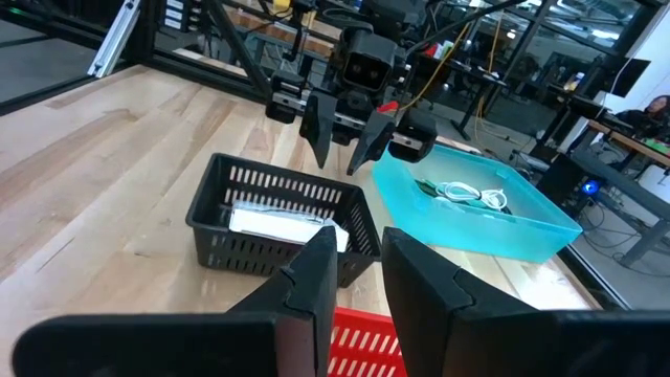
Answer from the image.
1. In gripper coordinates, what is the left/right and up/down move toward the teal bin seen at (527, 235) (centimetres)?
23.6 to the right, 15.4 down
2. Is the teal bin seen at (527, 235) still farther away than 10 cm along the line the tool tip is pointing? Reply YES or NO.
YES.
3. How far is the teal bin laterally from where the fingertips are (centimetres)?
23.6 to the right
